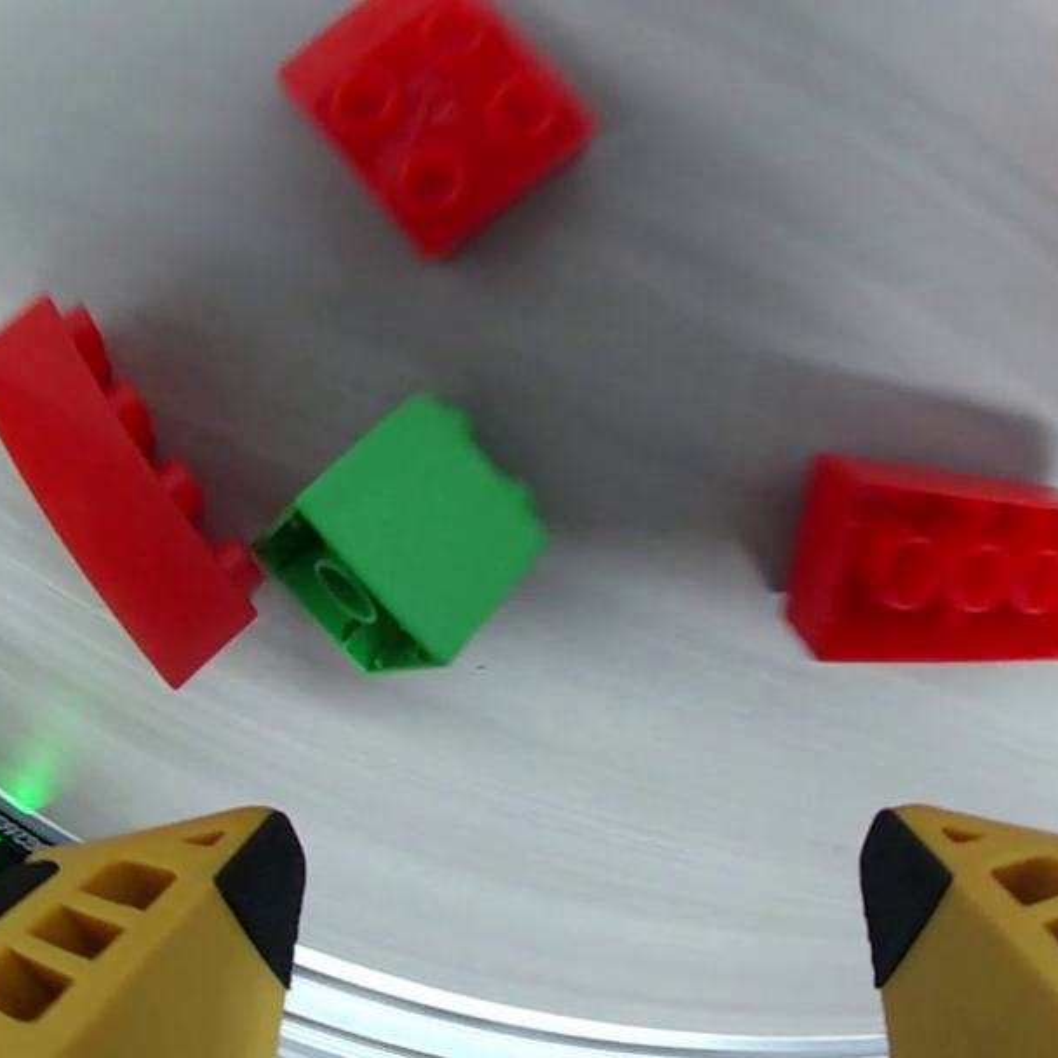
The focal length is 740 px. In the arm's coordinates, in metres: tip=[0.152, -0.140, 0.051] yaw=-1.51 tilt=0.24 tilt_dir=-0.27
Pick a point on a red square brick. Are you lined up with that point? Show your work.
Red square brick: at (439, 115)
Going straight down, the gripper lands at: (544, 714)
Error right in the picture ≈ -0.017 m
Error up in the picture ≈ 0.102 m
Picture right, in the arm's axes = (cos(yaw), sin(yaw)) = (cos(-1.51), sin(-1.51)) = (0.061, -0.998)
Picture up, in the arm's axes = (-sin(yaw), cos(yaw)) = (0.998, 0.061)
Move = error right · picture right + error up · picture up = -0.017 · (0.061, -0.998) + 0.102 · (0.998, 0.061) = (0.101, 0.023) m
New position = tip + move = (0.152, -0.140) + (0.101, 0.023) = (0.253, -0.117) m
Distance to move = √(0.101² + 0.023²) = 0.104 m
Lined up (within 0.02 m)? 0.104 ≥ 0.02, so no
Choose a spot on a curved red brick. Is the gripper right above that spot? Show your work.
Curved red brick: at (103, 486)
Going straight down, the gripper lands at: (544, 714)
Error right in the picture ≈ -0.068 m
Error up in the picture ≈ 0.051 m
Picture right, in the arm's axes = (cos(yaw), sin(yaw)) = (cos(-1.51), sin(-1.51)) = (0.061, -0.998)
Picture up, in the arm's axes = (-sin(yaw), cos(yaw)) = (0.998, 0.061)
Move = error right · picture right + error up · picture up = -0.068 · (0.061, -0.998) + 0.051 · (0.998, 0.061) = (0.047, 0.071) m
New position = tip + move = (0.152, -0.140) + (0.047, 0.071) = (0.199, -0.069) m
Distance to move = √(0.047² + 0.071²) = 0.085 m
Lined up (within 0.02 m)? 0.085 ≥ 0.02, so no
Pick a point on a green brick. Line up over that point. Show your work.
Green brick: at (404, 531)
Going straight down, the gripper lands at: (544, 714)
Error right in the picture ≈ -0.021 m
Error up in the picture ≈ 0.043 m
Picture right, in the arm's axes = (cos(yaw), sin(yaw)) = (cos(-1.51), sin(-1.51)) = (0.061, -0.998)
Picture up, in the arm's axes = (-sin(yaw), cos(yaw)) = (0.998, 0.061)
Move = error right · picture right + error up · picture up = -0.021 · (0.061, -0.998) + 0.043 · (0.998, 0.061) = (0.042, 0.024) m
New position = tip + move = (0.152, -0.140) + (0.042, 0.024) = (0.194, -0.116) m
Distance to move = √(0.042² + 0.024²) = 0.048 m
Lined up before moving (within 0.02 m)? 0.048 ≥ 0.02, so no
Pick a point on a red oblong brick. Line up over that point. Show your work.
Red oblong brick: at (945, 555)
Going straight down, the gripper lands at: (544, 714)
Error right in the picture ≈ 0.067 m
Error up in the picture ≈ 0.036 m
Picture right, in the arm's axes = (cos(yaw), sin(yaw)) = (cos(-1.51), sin(-1.51)) = (0.061, -0.998)
Picture up, in the arm's axes = (-sin(yaw), cos(yaw)) = (0.998, 0.061)
Move = error right · picture right + error up · picture up = 0.067 · (0.061, -0.998) + 0.036 · (0.998, 0.061) = (0.040, -0.065) m
New position = tip + move = (0.152, -0.140) + (0.040, -0.065) = (0.192, -0.205) m
Distance to move = √(0.040² + (-0.065)²) = 0.076 m
Lined up before moving (within 0.02 m)? 0.076 ≥ 0.02, so no
